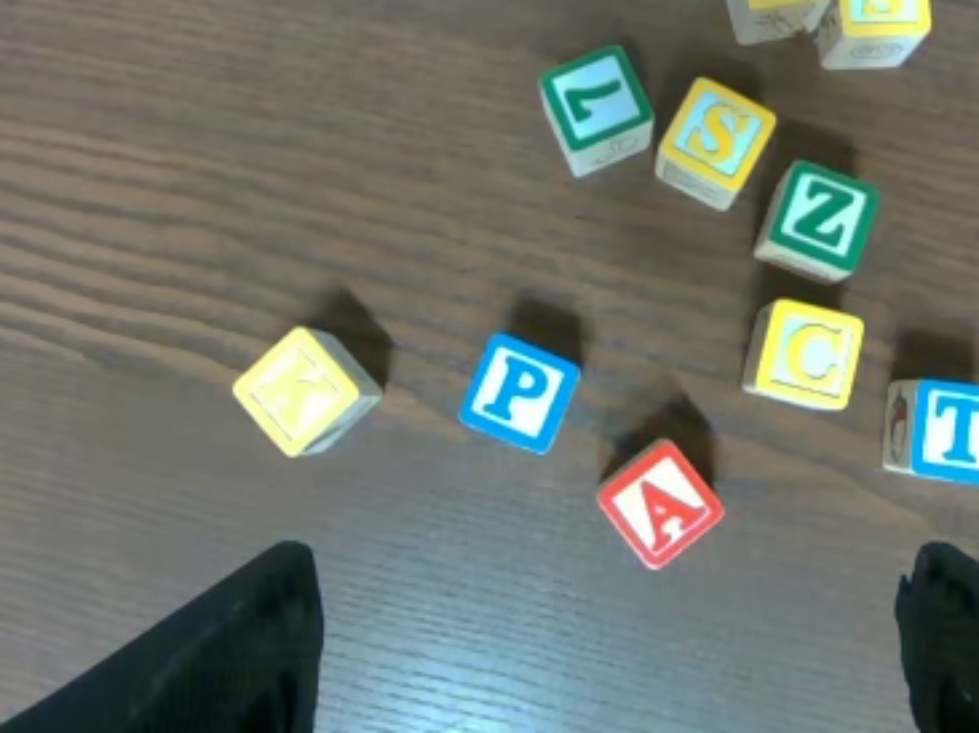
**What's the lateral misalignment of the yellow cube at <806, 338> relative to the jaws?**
65 millimeters to the right.

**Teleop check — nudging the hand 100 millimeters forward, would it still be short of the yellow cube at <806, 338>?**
Yes.

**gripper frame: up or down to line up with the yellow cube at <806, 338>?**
Down.

